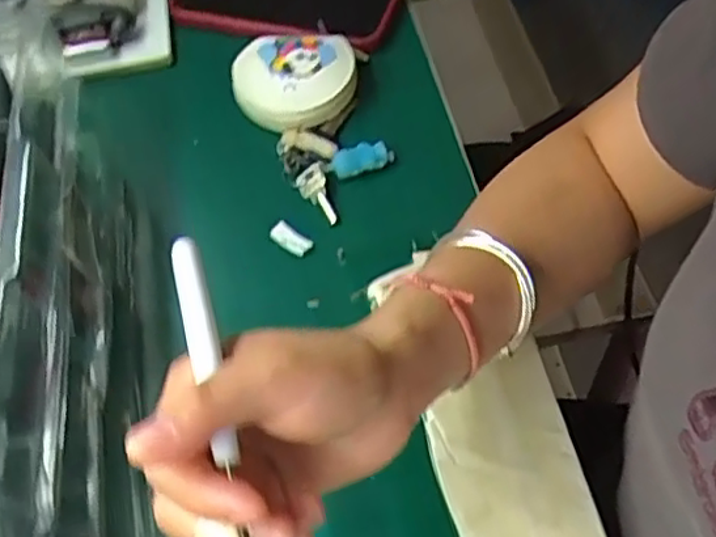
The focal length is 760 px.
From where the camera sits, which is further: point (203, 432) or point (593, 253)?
point (593, 253)

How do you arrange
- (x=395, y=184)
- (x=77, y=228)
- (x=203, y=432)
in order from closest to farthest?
(x=203, y=432) → (x=77, y=228) → (x=395, y=184)

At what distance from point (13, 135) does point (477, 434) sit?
26.9 cm

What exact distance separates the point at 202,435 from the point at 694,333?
0.587ft

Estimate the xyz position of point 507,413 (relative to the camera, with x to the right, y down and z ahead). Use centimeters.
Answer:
(7.5, 7.3, 38.7)

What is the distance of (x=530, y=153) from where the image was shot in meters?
0.42

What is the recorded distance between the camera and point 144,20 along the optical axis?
1.838 ft

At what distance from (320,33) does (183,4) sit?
0.372ft

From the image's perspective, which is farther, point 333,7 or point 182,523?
point 333,7

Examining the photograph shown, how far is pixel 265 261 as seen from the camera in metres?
0.45

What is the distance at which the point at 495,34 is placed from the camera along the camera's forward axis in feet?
2.98

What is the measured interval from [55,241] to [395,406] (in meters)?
0.19

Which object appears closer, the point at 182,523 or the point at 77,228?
the point at 182,523

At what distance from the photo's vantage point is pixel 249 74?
0.50m

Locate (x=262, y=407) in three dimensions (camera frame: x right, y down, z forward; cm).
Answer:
(-3.1, 4.6, 24.8)

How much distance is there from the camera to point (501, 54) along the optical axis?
0.93m

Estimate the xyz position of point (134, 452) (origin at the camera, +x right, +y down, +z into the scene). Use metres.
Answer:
(-0.069, 0.056, 0.232)

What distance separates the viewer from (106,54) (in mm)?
543

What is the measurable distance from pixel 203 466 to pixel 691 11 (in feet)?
0.96

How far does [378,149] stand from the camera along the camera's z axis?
0.47m

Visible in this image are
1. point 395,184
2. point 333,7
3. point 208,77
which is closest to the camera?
point 395,184

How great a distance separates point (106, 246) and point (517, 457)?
0.24 metres

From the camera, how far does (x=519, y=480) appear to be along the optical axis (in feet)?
1.19
